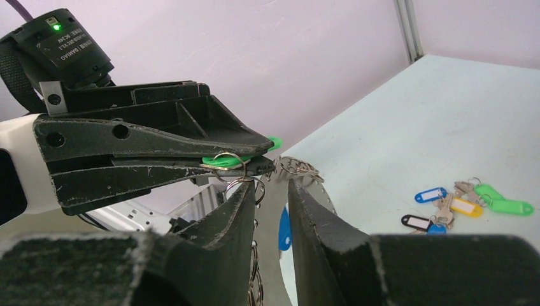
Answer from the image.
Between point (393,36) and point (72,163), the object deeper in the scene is point (393,36).
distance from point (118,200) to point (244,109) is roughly 607 mm
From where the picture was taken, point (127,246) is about 33 mm away.
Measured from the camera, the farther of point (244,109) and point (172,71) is point (244,109).
